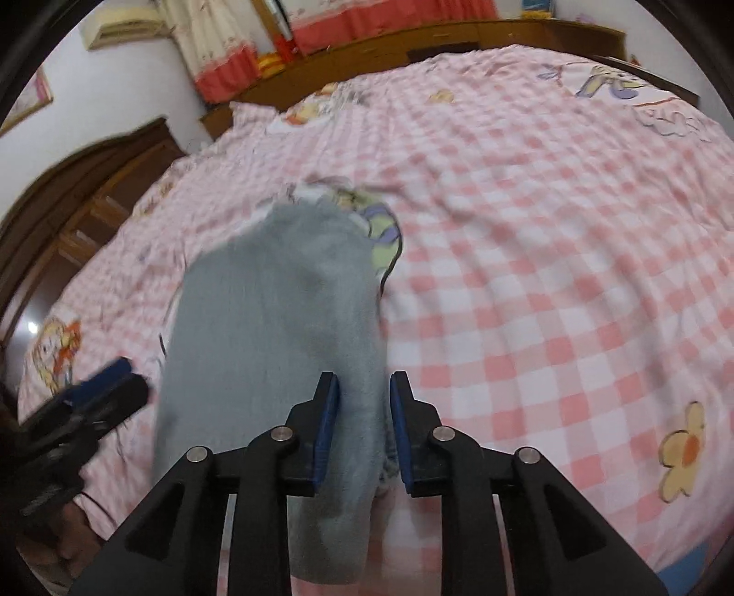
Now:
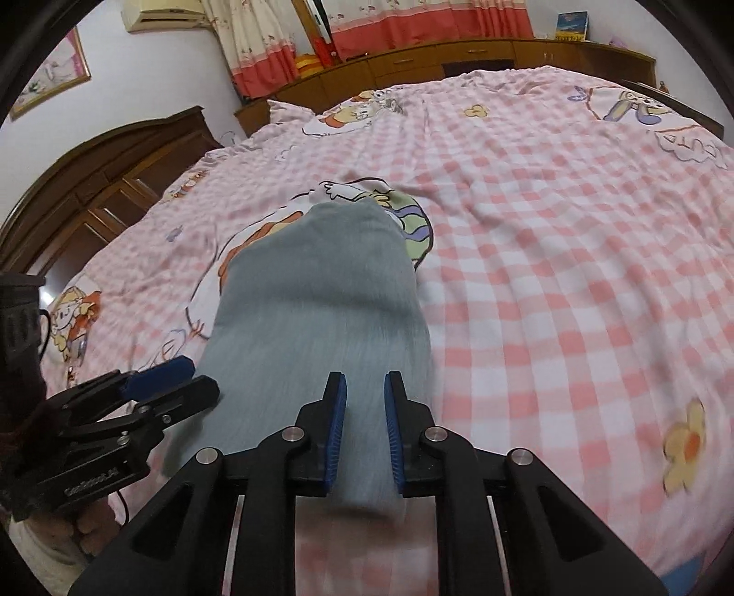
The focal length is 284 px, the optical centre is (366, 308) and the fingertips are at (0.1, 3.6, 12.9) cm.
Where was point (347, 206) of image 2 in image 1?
[306, 208]
